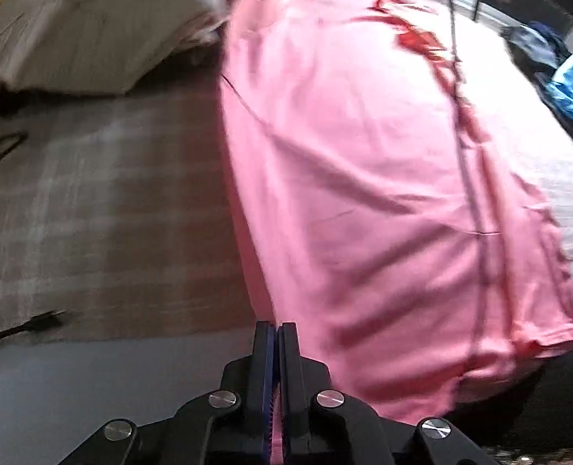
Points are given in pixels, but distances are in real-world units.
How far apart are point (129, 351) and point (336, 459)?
14.8cm

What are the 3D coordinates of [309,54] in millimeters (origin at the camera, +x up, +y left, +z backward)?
(182, -24, -311)

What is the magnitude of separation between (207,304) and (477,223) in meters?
0.223

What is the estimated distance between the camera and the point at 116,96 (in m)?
0.252

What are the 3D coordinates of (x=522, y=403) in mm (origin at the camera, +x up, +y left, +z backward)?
(-137, -193, -198)

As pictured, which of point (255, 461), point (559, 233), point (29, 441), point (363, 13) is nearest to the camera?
point (255, 461)

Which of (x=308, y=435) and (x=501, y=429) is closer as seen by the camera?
(x=308, y=435)

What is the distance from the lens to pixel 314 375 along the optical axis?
8.6 centimetres

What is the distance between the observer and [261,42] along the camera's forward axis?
12.07 inches

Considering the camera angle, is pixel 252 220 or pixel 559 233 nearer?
pixel 252 220

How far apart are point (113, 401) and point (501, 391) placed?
26.8 cm

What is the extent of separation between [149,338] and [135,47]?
0.239 metres

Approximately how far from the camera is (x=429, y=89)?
0.330 m

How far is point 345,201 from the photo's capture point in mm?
234

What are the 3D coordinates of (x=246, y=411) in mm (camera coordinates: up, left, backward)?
(-41, 9, -70)

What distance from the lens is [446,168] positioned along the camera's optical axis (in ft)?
0.900

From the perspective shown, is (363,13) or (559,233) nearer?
(559,233)

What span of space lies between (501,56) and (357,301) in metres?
0.590

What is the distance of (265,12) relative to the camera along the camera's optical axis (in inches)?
12.79

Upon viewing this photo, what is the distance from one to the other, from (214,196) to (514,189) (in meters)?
0.287

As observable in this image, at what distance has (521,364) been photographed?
20.6 centimetres

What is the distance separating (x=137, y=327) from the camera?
0.177 m

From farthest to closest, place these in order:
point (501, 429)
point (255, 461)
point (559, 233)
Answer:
point (559, 233) → point (501, 429) → point (255, 461)
